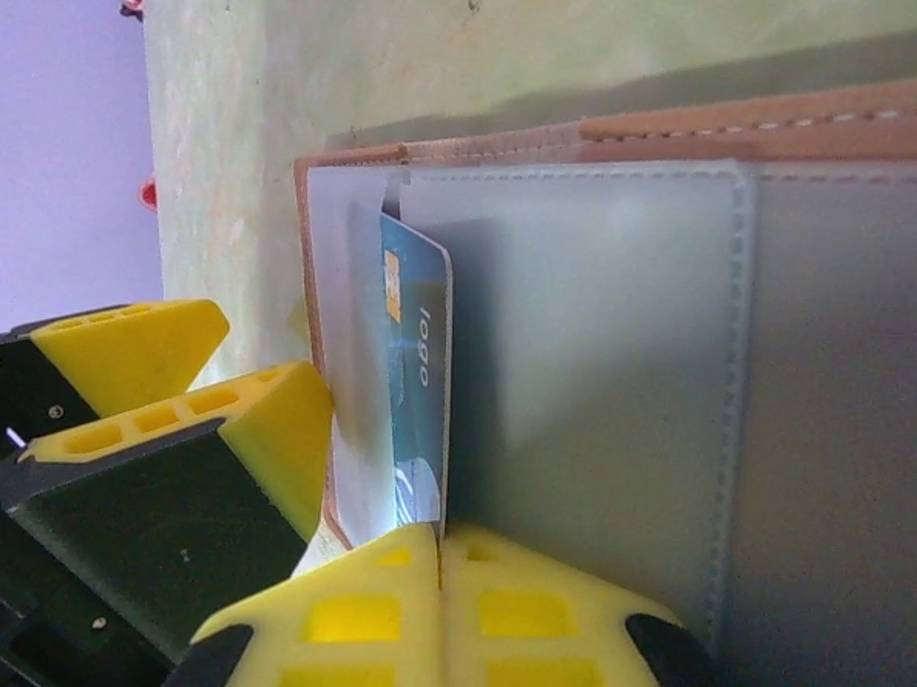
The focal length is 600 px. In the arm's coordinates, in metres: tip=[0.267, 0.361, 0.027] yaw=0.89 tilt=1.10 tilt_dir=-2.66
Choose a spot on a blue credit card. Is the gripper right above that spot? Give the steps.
Blue credit card: pixel (420, 394)
Going straight down, the gripper lands at: (502, 535)
Gap right in the picture ≈ -0.015 m
Gap up in the picture ≈ 0.021 m
Picture right, in the arm's axes = (cos(yaw), sin(yaw)) = (cos(0.89), sin(0.89)) = (0.629, 0.777)
Picture up, in the arm's axes = (-sin(yaw), cos(yaw)) = (-0.777, 0.629)
Move = gap right · picture right + gap up · picture up = -0.015 · (0.629, 0.777) + 0.021 · (-0.777, 0.629) = (-0.026, 0.002) m
Target = tip + move = (0.267, 0.361) + (-0.026, 0.002) = (0.241, 0.363) m
Distance to move = √((-0.026)² + 0.002²) = 0.026 m
Lined up (within 0.02 m)? 0.026 ≥ 0.02, so no
